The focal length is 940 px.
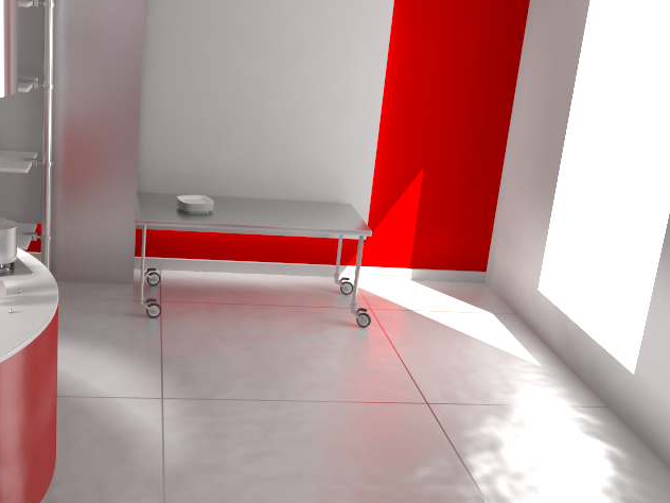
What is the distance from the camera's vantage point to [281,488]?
14.2 ft

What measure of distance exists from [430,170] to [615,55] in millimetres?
1657

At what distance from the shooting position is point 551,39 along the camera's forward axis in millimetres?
6627

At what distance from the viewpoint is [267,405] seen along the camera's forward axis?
5.14 m

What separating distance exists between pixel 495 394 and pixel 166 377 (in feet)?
6.35

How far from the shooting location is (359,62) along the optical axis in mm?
6643

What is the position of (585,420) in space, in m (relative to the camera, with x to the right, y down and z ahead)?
(1.42, 0.96, 5.40)

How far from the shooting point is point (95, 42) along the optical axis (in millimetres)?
6210

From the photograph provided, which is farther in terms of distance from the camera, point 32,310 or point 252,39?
point 252,39

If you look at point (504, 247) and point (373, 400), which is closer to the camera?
point (373, 400)

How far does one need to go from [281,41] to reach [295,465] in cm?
316

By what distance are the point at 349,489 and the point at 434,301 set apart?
2.86 m

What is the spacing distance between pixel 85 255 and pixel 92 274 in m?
0.15

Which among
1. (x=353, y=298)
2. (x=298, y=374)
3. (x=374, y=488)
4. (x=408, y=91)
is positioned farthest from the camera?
(x=408, y=91)

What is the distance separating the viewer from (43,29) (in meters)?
5.88

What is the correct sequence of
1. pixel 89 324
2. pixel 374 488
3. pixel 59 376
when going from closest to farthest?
1. pixel 374 488
2. pixel 59 376
3. pixel 89 324

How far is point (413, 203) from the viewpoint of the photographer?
24.1 ft

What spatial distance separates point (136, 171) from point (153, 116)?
40 cm

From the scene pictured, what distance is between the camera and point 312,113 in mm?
6692

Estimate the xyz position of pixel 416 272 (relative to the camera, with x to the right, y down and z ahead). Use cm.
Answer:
(64, 17, 752)

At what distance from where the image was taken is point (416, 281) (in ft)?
24.6

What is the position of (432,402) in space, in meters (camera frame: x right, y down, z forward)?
(0.55, 0.87, 5.40)

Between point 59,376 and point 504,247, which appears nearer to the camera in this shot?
point 59,376
